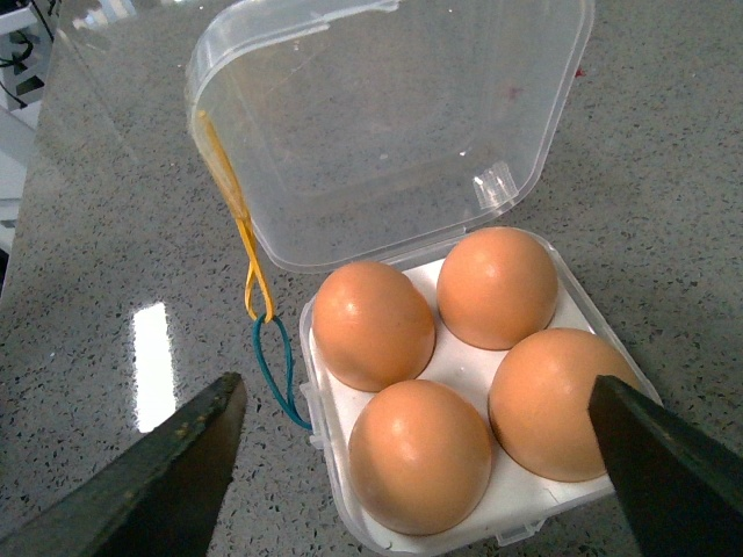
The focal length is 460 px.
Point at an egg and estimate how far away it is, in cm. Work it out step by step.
Location: (415, 389)
Opposite edges: (371, 515), (467, 400)
Size in pixels = √((467 - 371)² + (515 - 400)²) = 150 px
Physical size ≈ 4.0 cm
Distance = focal length × physical size / size in pixels = 460 × 4.0 / 150 = 12.3 cm
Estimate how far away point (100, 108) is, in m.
0.375
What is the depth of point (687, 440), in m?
0.076
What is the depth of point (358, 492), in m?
0.125
